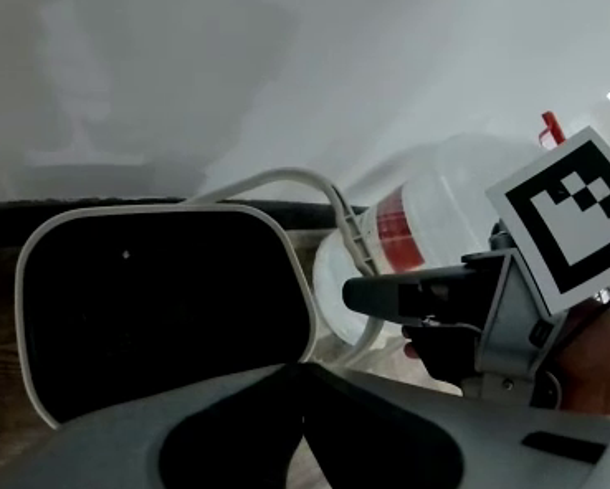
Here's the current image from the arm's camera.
From the lens, point (278,101) is about 24.2 cm away.
Of point (336,316) and point (266,88), the lower depth value goes to point (266,88).
The camera sees point (486,147) at a depth of 31.3 cm.
The z-distance from the camera to point (73,162) is 19.8 cm.
From the look of it, point (139,207) is 20.4 cm from the camera.
The straight-line distance between point (73,162) and point (336,316) is 46.6 cm.
The depth at point (387,369) is 54.5 cm.
